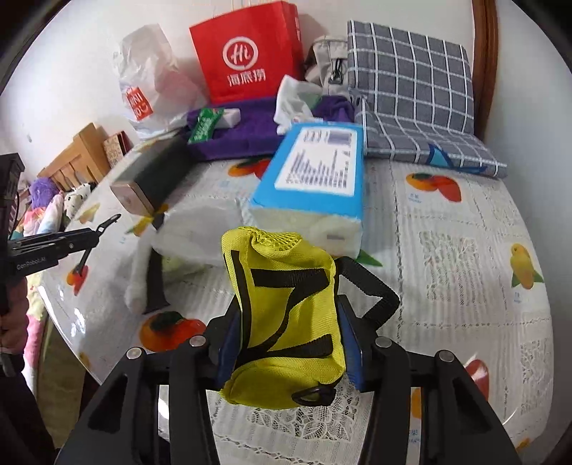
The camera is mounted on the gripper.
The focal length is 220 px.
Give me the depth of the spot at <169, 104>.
~40.2 cm

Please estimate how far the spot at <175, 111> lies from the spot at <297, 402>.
~60.8 cm

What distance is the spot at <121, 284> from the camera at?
~20.6 cm

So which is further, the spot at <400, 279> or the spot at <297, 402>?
the spot at <400, 279>

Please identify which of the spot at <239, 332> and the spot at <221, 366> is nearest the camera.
the spot at <221, 366>

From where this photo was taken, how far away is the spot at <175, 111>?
~42.6 cm

